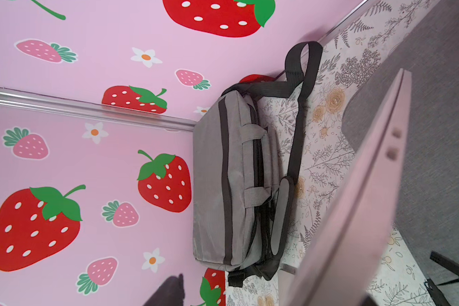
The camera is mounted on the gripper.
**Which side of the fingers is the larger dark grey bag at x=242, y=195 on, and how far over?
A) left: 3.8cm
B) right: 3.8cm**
A

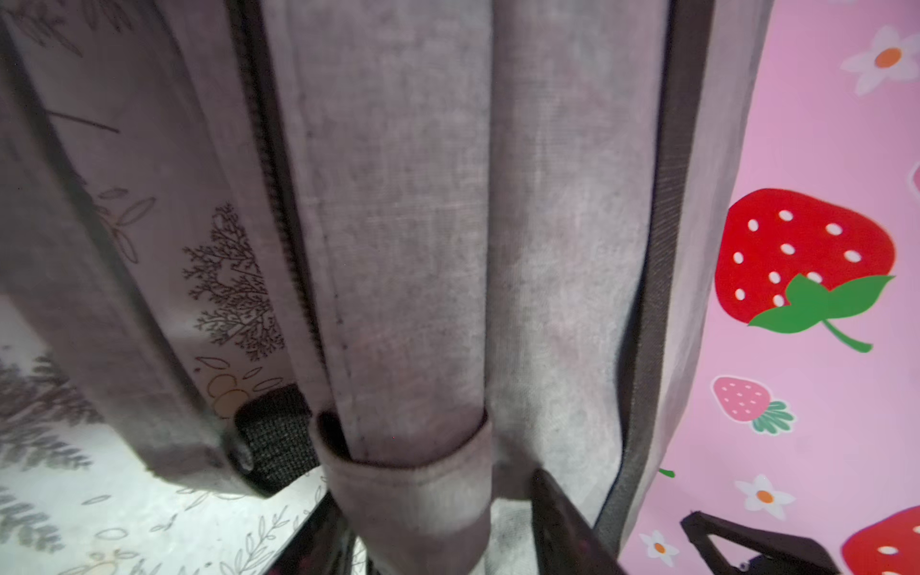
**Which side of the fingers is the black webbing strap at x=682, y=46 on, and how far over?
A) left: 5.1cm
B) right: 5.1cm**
B

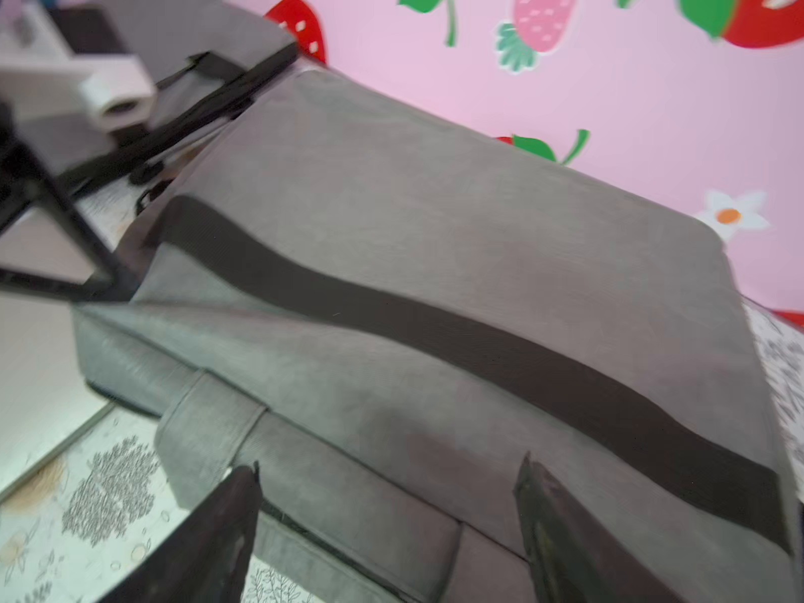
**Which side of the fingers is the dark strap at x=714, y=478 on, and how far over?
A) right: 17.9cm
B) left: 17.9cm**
A

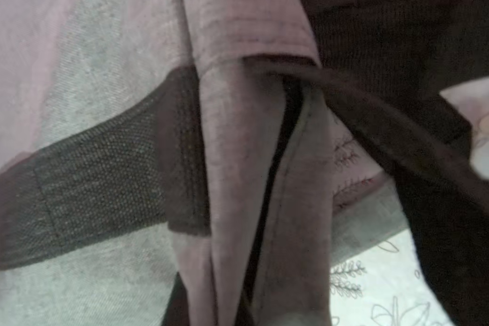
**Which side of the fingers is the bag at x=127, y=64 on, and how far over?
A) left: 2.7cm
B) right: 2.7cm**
A

